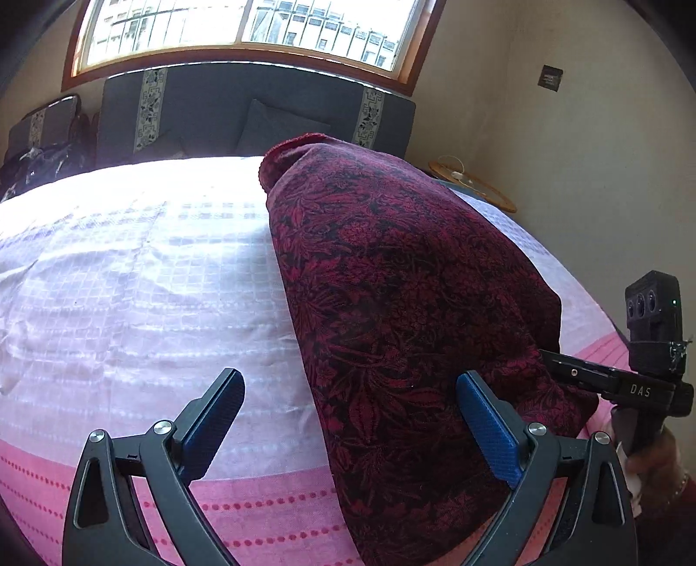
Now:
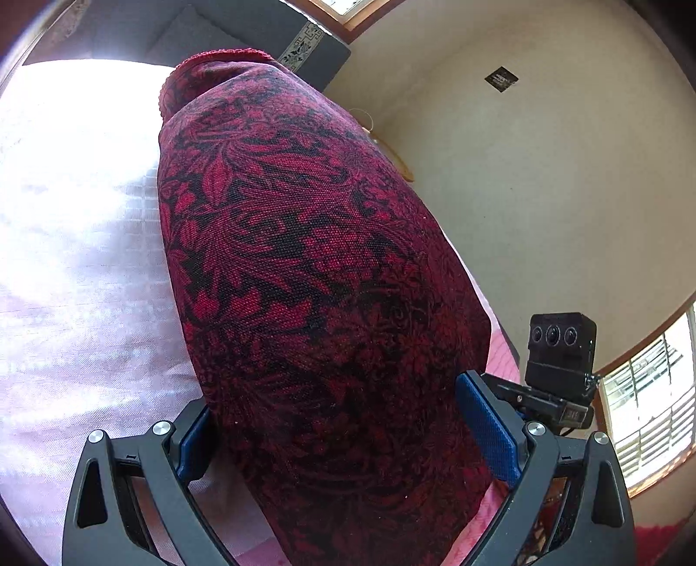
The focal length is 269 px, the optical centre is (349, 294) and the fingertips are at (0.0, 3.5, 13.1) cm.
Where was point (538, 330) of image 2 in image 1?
[631, 304]
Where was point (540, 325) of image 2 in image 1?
[630, 298]
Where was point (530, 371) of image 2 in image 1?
[631, 353]
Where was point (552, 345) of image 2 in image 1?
[641, 316]
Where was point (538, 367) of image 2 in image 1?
[635, 346]
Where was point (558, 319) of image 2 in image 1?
[641, 286]
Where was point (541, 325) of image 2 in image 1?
[631, 298]
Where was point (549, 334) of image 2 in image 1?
[638, 305]
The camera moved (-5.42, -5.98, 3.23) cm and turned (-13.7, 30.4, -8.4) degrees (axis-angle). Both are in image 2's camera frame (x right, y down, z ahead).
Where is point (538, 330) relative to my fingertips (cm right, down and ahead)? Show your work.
In image 1: (631, 304)
Lens distortion: too large to triangulate
Depth by eye ≈ 25.1 cm
Right of the camera ≈ 21.8 cm
Down from the camera ≈ 4.2 cm
From the fingertips = (right, down, depth) − fingertips = (21.8, 4.2, 25.1) − (0.0, 3.5, 13.1) = (21.8, 0.7, 12.0) cm
Would closing now pinch that exact spot? no
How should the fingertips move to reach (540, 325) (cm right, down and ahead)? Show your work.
In image 1: (630, 298)
Lens distortion: too large to triangulate
Depth by eye ≈ 25.2 cm
Right of the camera ≈ 22.1 cm
Down from the camera ≈ 3.6 cm
From the fingertips = (right, down, depth) − fingertips = (22.1, 3.6, 25.2) − (0.0, 3.5, 13.1) = (22.1, 0.1, 12.1) cm
Would closing now pinch that exact spot? no
